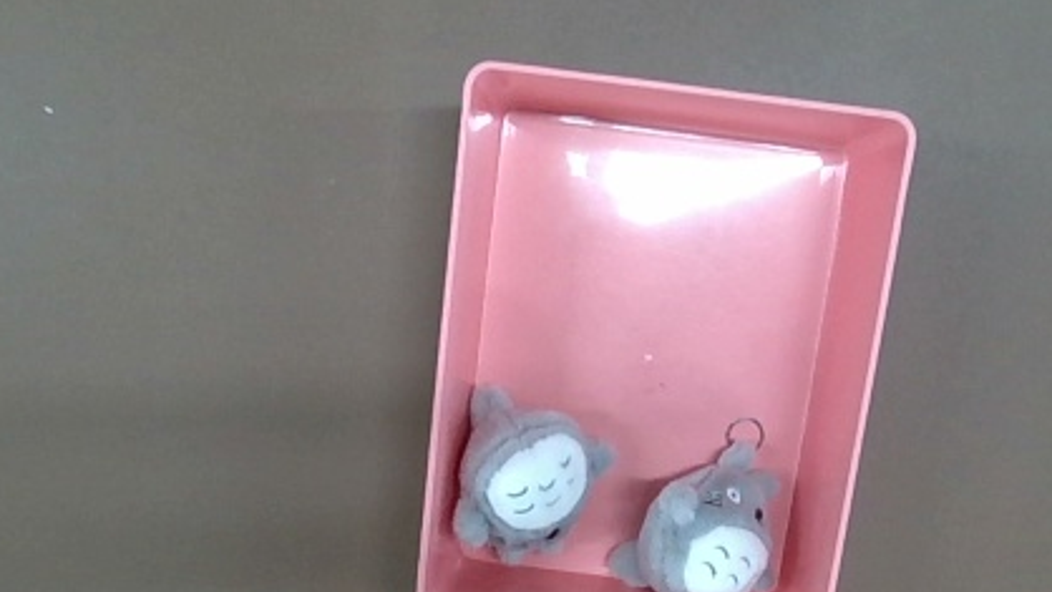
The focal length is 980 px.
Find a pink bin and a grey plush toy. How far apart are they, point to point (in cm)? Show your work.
Pink bin: pixel (670, 253), depth ≈ 62.4 cm
Grey plush toy: pixel (532, 467), depth ≈ 58.9 cm
Difference across the image ≈ 16.0 cm
Depth difference = 62.4 − 58.9 = 3.5 cm
Distance = √(difference across the image² + depth difference²) = √(16.0² + 3.5²) = 16.4 cm
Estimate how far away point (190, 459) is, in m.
0.66
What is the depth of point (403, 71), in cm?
60.4
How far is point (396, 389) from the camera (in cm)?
64.7
